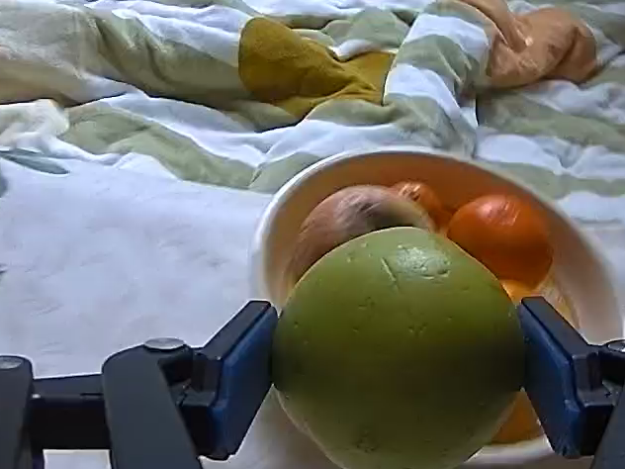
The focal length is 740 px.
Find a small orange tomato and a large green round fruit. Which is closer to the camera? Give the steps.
Small orange tomato: at (503, 233), depth ≈ 36.9 cm
Large green round fruit: at (399, 344), depth ≈ 12.0 cm
Comparison: 12.0 < 36.9
Closer to the camera: large green round fruit
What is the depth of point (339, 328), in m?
0.122
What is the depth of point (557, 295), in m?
0.399
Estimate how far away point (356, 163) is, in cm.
40.4
